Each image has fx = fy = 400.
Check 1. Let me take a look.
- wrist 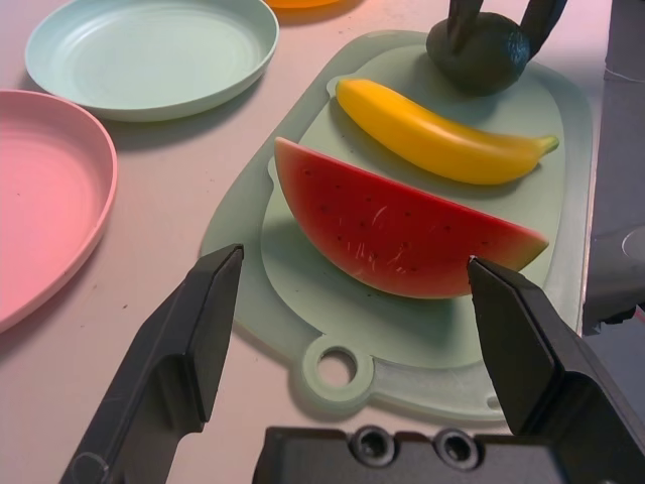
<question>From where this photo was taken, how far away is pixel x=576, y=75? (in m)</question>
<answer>0.32 m.</answer>
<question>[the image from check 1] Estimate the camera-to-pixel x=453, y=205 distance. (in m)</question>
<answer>0.15 m.</answer>
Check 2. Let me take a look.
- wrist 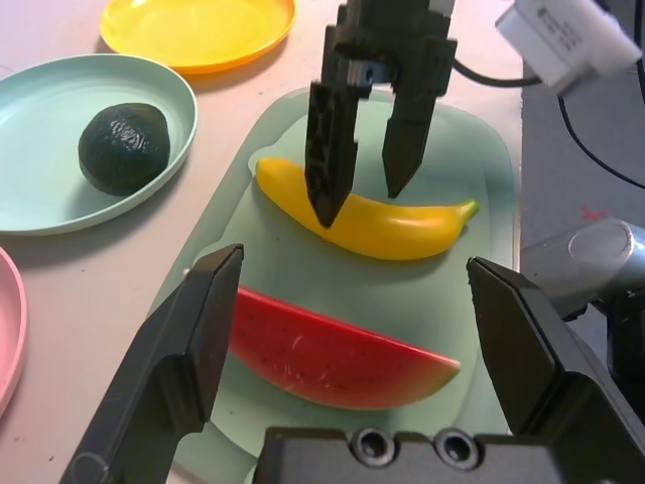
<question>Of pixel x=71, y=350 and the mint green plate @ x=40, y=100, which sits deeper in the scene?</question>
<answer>The mint green plate @ x=40, y=100.</answer>
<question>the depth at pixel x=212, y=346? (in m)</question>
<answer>0.10 m.</answer>
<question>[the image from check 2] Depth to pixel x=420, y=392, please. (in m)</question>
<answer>0.16 m.</answer>
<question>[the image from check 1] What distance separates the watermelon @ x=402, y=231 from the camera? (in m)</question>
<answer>0.17 m.</answer>
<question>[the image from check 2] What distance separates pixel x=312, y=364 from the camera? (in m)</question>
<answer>0.17 m.</answer>
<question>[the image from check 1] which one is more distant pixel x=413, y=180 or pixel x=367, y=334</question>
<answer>Pixel x=413, y=180.</answer>
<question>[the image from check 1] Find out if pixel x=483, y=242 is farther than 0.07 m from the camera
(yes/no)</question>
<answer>Yes.</answer>
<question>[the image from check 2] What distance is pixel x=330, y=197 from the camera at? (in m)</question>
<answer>0.23 m.</answer>
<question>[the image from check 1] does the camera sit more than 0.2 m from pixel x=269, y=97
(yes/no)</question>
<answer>Yes.</answer>
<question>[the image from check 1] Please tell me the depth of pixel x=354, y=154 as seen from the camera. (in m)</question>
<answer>0.27 m.</answer>
